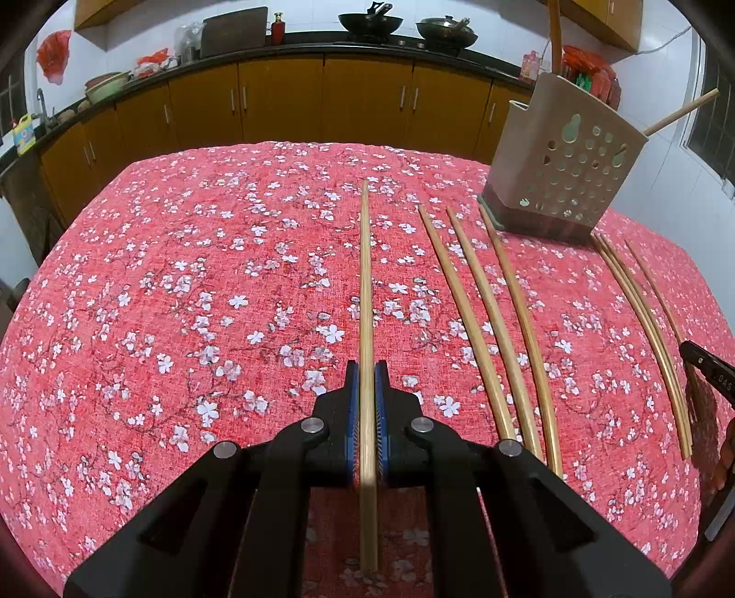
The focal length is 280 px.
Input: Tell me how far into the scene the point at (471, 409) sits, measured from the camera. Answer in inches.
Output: 5 inches
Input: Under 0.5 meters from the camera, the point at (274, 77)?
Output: No
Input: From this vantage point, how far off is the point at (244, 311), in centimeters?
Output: 15 centimeters
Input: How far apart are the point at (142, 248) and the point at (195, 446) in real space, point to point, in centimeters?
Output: 16 centimeters
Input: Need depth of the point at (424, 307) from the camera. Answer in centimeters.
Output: 16 centimeters
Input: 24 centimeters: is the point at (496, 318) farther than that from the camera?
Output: No
